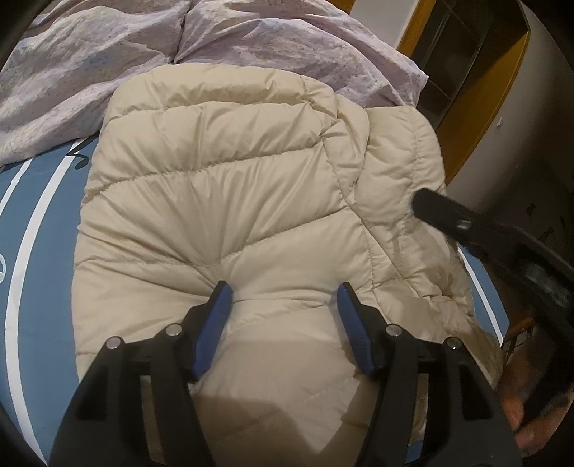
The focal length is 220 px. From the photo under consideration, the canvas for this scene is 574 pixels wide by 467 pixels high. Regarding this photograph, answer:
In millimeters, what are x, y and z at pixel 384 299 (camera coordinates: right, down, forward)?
(55, 37, 112)

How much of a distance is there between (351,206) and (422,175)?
0.194ft

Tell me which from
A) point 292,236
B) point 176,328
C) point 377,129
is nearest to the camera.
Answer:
point 176,328

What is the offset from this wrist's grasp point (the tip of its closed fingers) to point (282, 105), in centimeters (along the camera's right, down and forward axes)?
(-0.2, -12.1, 0.0)

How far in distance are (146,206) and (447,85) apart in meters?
1.585

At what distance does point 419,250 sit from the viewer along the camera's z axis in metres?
0.121

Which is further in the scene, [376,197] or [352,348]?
[376,197]

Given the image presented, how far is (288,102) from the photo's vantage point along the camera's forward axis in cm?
13.4

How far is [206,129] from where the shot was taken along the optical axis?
10.9 centimetres

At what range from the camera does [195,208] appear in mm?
108

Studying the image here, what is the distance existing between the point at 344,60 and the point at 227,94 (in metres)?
0.300

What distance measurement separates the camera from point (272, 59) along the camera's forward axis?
267mm

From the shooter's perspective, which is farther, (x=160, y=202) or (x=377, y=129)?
(x=377, y=129)

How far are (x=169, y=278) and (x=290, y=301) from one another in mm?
63

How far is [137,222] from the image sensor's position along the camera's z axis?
9.4 centimetres

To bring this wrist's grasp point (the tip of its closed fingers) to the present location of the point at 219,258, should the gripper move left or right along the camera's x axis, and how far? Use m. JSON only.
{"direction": "left", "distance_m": 0.035}

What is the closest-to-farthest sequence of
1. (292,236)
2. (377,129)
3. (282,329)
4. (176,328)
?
(176,328)
(282,329)
(292,236)
(377,129)

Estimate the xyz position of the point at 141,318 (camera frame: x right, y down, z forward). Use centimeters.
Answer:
(-6.5, 3.8, 7.9)

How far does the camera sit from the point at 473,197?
170.4 cm

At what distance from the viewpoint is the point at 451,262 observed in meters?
0.119

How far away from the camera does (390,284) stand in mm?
120

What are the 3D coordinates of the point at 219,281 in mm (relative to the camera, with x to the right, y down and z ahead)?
(-34, 24, 109)

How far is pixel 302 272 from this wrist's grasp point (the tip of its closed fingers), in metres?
0.024

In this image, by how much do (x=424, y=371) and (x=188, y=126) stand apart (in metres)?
0.161

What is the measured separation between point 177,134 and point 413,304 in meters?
0.162

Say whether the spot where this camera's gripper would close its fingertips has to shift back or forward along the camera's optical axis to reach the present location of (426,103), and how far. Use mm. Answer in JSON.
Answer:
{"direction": "forward", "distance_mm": 828}

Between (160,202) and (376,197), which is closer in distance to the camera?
(160,202)
